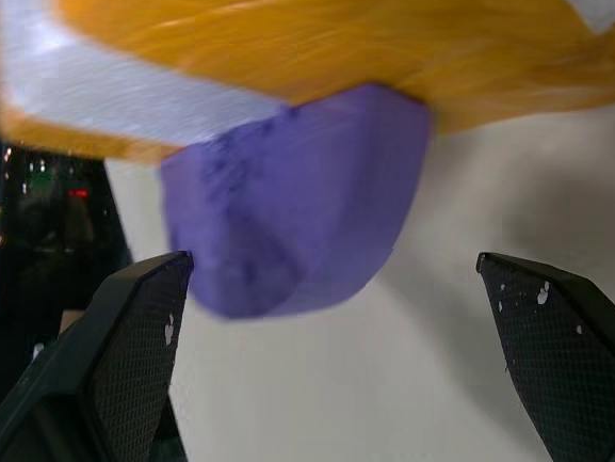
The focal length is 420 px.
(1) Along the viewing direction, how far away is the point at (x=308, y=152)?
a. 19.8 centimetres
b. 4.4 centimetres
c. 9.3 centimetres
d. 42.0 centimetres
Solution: c
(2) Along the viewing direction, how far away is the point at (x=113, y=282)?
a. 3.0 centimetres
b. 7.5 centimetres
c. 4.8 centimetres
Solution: b
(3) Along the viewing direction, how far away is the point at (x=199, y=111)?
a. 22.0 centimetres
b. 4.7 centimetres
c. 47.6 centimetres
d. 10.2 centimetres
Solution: d
